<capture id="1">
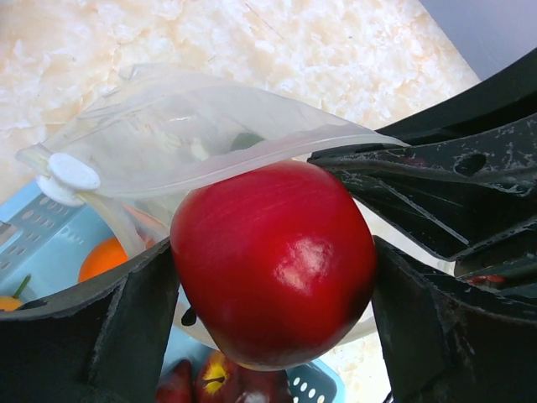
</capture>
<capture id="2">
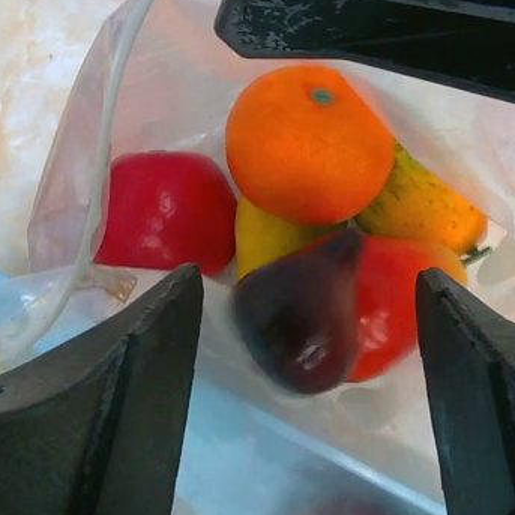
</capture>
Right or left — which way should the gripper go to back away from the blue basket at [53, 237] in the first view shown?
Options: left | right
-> right
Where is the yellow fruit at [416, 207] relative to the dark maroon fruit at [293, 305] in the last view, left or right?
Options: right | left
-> right
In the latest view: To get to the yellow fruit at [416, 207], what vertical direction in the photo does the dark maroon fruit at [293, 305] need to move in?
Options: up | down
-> up
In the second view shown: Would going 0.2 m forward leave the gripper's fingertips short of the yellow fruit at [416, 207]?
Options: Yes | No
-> No
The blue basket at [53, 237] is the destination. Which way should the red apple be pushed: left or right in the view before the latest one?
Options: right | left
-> left
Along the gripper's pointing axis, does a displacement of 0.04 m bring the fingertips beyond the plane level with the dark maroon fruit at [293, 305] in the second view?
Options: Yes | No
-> Yes
